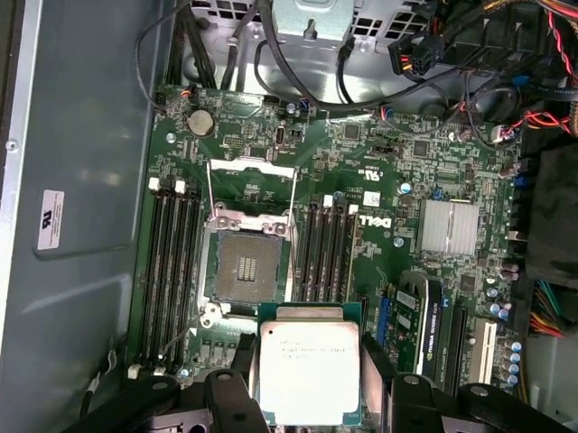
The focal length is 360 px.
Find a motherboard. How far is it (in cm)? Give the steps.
Position in the image: (277, 202)
Endpoints: (140, 231), (515, 271)
Size in pixels = √((515 − 140)² + (271 − 231)²) = 377 px
Real size ≈ 30.4 cm
Distance from the camera = focal length × real size ÷ size in pixels = 360 × 30.4 ÷ 377 = 29.0 cm
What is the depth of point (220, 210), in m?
0.279
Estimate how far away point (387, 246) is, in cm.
29.3
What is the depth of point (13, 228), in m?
0.142
